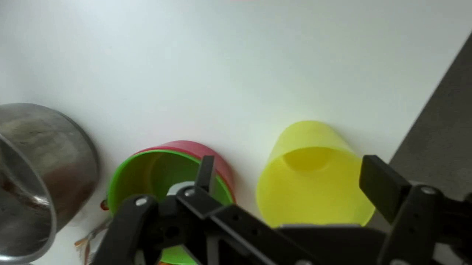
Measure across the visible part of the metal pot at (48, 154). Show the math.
True span ≈ 13.0 cm
Edges: (49, 108), (49, 247)
Apparent span = 247 − 108 = 139 px
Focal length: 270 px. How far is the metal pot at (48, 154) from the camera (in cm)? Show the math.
Depth = focal length × true span ÷ apparent span = 270 × 13.0 ÷ 139 = 25.3 cm
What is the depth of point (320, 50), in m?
0.222
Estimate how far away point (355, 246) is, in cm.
8.6
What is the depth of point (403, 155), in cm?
101.0
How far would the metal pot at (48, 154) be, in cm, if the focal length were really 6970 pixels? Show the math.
Depth = focal length × true span ÷ apparent span = 6970 × 13.0 ÷ 139 = 651.9 cm
